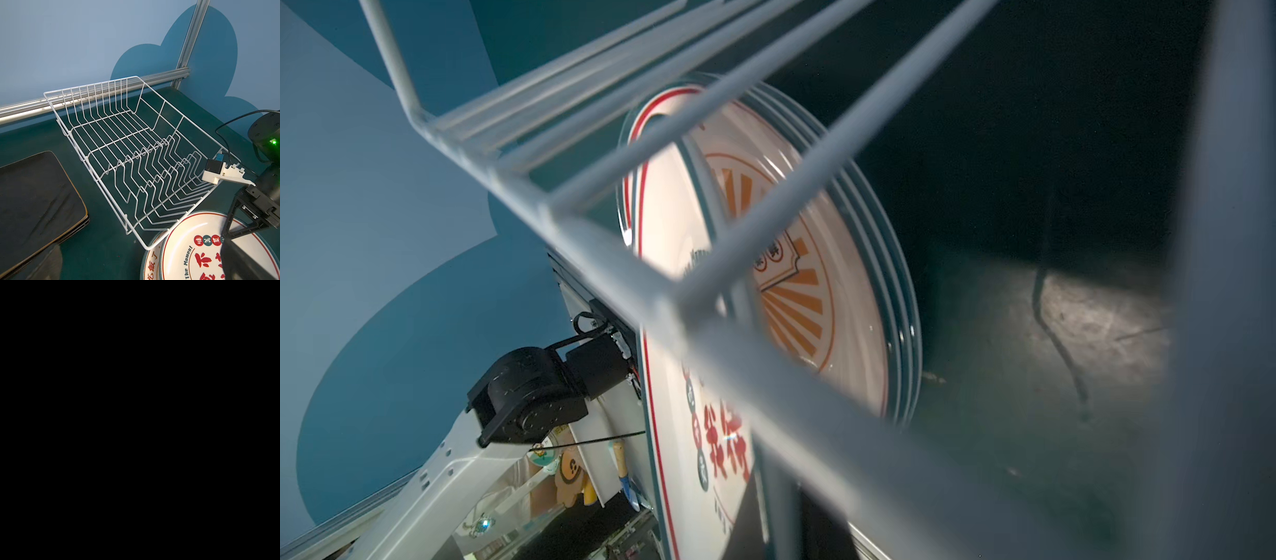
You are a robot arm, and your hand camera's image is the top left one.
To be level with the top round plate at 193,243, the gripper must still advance 13.7cm.
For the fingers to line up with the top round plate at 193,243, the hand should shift 10.5cm right.
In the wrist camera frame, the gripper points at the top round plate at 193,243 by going down.
